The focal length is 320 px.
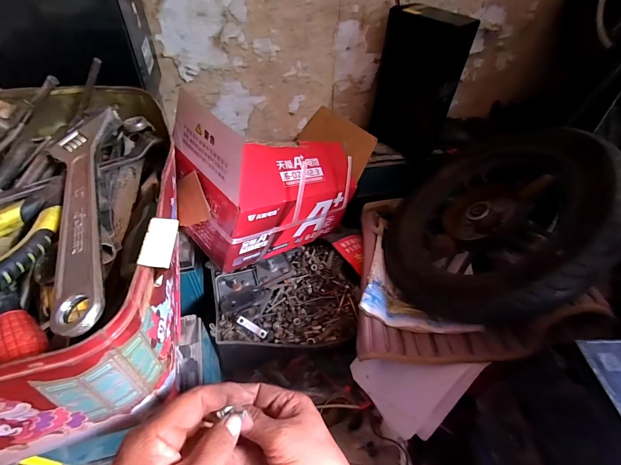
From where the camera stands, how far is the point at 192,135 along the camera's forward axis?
486 millimetres

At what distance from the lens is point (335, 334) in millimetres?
583

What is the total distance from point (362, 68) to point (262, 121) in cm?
24.7

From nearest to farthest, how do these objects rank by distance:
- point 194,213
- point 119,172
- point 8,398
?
point 8,398, point 119,172, point 194,213

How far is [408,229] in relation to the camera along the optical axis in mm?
617

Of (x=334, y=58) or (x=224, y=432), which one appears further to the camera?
(x=334, y=58)

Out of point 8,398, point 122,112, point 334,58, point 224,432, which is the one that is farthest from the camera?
point 334,58

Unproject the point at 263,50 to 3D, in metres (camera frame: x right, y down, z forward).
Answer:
(-0.092, -0.356, 0.632)

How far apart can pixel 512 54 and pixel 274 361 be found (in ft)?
2.908

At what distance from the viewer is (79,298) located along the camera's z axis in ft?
0.661

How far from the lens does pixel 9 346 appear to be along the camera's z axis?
8.00 inches

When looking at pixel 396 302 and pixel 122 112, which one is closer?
pixel 122 112

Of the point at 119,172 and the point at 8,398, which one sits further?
the point at 119,172

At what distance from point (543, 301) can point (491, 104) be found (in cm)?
63.1

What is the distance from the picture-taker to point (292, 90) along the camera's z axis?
0.702 m

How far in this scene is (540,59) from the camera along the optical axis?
0.743 metres

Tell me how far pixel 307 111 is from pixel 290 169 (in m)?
0.260

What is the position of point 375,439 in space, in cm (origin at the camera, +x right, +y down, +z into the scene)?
(11.6, 37.1, 56.6)

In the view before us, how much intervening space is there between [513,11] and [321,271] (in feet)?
2.273

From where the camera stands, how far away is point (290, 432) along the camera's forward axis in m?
0.289

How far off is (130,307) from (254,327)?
37.7cm

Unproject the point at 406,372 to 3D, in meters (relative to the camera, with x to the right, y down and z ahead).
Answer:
(0.163, 0.238, 0.539)

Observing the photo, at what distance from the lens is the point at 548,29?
0.718m
